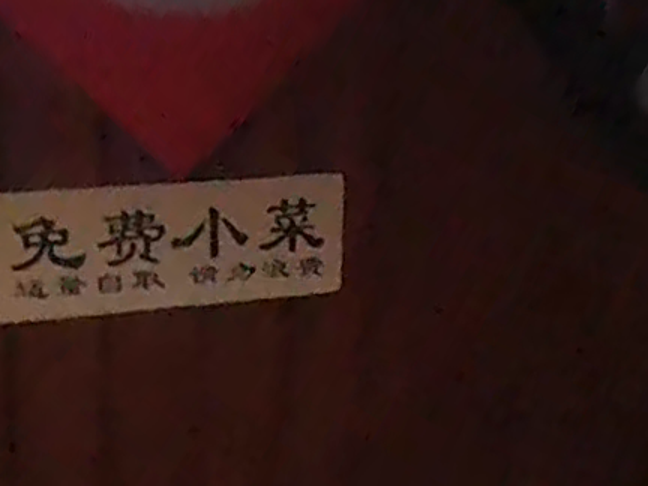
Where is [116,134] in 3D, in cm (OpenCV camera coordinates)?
(-13.0, -6.8, 53.9)

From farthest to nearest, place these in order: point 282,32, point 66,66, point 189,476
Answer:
point 189,476, point 282,32, point 66,66

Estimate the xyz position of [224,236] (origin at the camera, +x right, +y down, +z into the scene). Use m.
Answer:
(-0.068, -0.005, 0.588)

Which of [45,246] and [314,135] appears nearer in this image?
[45,246]

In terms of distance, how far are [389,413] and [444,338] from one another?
0.346 feet

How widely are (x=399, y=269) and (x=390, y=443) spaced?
7.92 inches

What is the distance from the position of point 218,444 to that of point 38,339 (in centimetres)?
21.1

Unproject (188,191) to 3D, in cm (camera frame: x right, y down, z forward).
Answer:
(-8.9, -3.4, 56.6)

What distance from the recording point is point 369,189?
0.65 meters

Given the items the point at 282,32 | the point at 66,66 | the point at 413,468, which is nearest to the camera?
the point at 66,66

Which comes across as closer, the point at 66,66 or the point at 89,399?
the point at 66,66

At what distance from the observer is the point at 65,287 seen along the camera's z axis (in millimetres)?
568

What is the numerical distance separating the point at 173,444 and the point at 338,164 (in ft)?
0.87

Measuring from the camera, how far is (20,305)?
1.851 feet

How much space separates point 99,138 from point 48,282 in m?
0.10

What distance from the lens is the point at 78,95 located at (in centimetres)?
52.5

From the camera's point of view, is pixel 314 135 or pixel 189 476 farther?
pixel 189 476

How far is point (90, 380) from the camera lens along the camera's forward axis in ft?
2.04

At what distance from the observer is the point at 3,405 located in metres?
0.62

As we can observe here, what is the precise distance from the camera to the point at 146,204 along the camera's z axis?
0.56 m

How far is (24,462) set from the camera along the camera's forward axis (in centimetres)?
64.3

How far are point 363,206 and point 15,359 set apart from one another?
27.8cm

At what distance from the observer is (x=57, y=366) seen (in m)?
0.61
